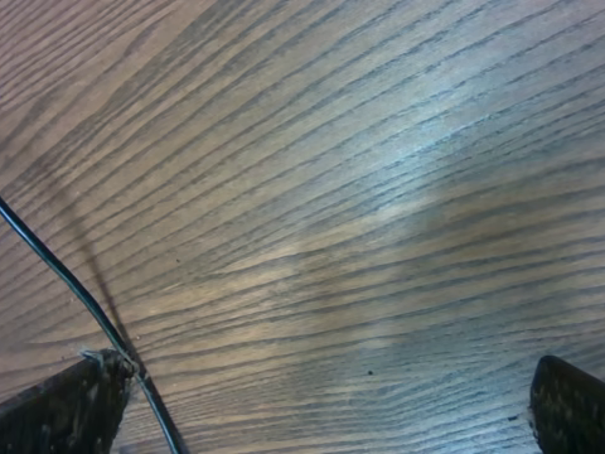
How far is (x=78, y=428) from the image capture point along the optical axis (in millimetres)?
78

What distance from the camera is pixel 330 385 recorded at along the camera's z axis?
0.185 meters

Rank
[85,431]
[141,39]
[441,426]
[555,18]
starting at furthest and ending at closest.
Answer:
[141,39] > [441,426] > [555,18] > [85,431]

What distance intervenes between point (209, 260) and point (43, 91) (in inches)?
5.18

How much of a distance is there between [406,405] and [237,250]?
0.102 metres

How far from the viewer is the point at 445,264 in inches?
6.31

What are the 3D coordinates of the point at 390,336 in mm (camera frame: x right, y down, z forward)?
(38, 47, 172)

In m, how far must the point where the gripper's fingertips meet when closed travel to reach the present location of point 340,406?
0.102

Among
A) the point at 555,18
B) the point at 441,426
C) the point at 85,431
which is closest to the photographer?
the point at 85,431

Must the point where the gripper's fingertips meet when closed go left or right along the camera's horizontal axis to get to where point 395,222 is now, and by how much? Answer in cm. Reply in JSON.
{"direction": "right", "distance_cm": 3.1}

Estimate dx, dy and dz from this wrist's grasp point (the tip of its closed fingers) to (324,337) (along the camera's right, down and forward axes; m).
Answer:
(0.003, 0.015, 0.089)

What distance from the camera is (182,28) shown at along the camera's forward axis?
19.3cm

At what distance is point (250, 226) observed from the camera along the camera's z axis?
0.191 m

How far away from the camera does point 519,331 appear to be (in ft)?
0.501

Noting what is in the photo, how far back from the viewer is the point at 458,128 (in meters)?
0.153

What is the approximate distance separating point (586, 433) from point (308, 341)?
4.96 inches

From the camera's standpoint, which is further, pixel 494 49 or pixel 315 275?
pixel 315 275

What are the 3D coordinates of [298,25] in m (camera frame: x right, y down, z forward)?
(-0.002, -0.085, 0.172)

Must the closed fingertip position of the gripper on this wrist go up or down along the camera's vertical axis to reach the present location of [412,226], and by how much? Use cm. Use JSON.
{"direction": "up", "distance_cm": 3.5}

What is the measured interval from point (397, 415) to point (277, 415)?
0.058 meters

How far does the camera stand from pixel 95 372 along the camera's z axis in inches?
3.31

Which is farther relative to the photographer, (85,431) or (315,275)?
(315,275)

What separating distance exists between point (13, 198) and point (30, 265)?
0.039m

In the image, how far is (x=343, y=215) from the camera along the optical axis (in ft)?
0.571

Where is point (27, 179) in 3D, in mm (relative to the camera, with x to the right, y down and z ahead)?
(-153, -26, 240)

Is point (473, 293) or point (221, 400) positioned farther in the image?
point (221, 400)

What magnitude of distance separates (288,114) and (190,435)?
17.1cm
